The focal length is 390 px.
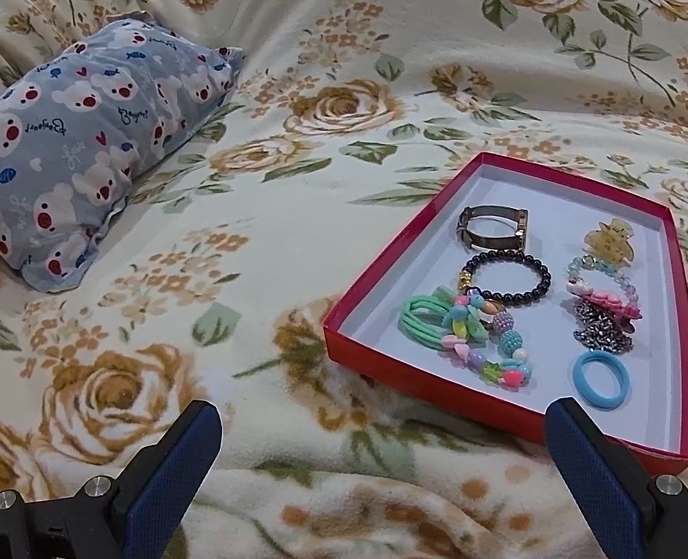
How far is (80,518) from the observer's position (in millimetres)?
55

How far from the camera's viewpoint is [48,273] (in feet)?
1.22

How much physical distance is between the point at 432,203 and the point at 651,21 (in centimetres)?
58.6

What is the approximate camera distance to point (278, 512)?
0.16 metres

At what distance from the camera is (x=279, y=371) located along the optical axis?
0.24 m

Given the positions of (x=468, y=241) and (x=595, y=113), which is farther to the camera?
(x=595, y=113)

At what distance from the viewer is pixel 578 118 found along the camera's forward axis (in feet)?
1.64

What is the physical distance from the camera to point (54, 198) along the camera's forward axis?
372mm

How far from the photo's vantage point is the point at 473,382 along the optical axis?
0.20 meters

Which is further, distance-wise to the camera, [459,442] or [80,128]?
[80,128]

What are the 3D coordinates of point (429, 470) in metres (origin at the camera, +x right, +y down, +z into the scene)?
(0.041, 0.094, 0.175)

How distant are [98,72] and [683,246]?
0.76 metres

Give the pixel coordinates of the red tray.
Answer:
(369, 354)

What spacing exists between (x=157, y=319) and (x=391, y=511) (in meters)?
0.25

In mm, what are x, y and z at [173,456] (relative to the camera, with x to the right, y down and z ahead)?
(-42, 41, 80)

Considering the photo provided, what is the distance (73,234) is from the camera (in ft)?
1.31

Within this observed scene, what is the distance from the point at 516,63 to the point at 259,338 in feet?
1.82

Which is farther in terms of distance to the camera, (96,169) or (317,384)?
(96,169)
